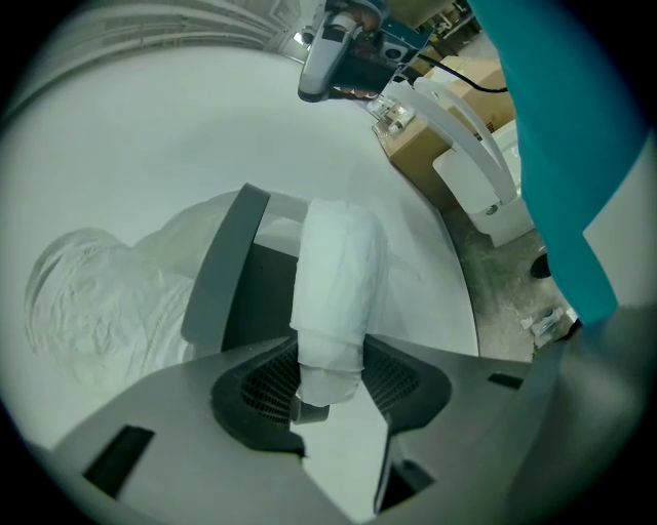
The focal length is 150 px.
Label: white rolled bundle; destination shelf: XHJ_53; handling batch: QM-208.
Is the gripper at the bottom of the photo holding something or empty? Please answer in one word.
Holding
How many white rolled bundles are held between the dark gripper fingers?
There is one white rolled bundle between the gripper fingers.
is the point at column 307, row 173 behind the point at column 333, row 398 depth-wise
yes
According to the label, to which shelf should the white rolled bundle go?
Shelf XHJ_53
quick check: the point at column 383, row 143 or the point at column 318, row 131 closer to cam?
the point at column 318, row 131
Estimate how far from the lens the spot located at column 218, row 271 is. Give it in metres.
approximately 0.074 m
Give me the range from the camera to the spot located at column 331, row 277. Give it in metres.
approximately 0.083 m
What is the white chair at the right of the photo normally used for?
Sitting on
